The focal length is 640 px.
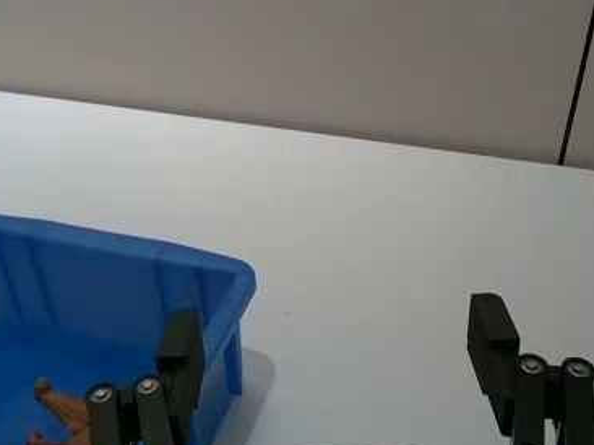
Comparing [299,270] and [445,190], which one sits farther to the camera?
[445,190]

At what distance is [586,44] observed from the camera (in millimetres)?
462

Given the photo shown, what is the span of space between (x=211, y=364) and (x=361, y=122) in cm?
32.7

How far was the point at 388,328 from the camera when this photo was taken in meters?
0.383

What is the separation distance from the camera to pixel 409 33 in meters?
0.493

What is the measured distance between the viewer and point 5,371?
1.166 feet

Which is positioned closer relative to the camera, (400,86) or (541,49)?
(541,49)

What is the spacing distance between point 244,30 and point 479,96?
0.204 m

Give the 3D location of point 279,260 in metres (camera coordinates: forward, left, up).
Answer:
(0.432, 0.011, -0.025)

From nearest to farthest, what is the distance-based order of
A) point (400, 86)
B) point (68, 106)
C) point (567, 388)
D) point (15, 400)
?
point (567, 388)
point (15, 400)
point (400, 86)
point (68, 106)

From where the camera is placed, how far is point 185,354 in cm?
16.4

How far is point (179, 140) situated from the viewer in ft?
1.807

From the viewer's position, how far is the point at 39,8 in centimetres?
56.9

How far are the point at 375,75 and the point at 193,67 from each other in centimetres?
16.5

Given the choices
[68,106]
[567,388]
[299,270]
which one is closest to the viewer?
[567,388]

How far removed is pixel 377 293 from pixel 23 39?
1.381 ft

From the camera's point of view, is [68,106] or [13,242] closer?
[13,242]

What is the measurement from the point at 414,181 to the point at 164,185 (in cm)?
19.6

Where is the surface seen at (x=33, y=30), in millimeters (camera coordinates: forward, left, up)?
(585, 245, 179)

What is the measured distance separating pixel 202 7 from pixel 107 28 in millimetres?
97

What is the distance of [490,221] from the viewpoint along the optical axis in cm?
46.0

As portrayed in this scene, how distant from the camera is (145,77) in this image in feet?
1.922

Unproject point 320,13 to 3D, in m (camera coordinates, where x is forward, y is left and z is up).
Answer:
(0.504, -0.019, 0.169)
